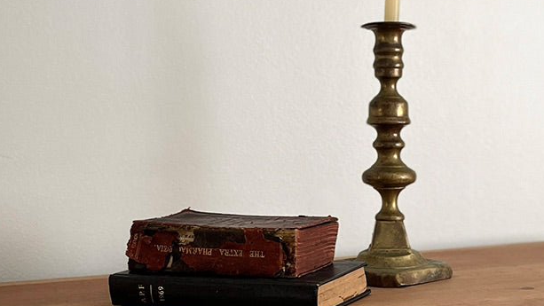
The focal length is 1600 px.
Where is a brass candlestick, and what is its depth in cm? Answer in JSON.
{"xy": [392, 171], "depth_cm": 159.7}
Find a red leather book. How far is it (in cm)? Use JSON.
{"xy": [231, 243], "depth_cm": 139.1}
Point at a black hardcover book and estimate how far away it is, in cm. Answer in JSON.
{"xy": [241, 292], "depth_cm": 137.8}
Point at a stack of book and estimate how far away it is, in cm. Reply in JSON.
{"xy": [237, 266], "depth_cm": 138.9}
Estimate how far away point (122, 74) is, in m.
1.722
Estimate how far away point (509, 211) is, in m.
1.952
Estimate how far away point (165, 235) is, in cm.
140.6
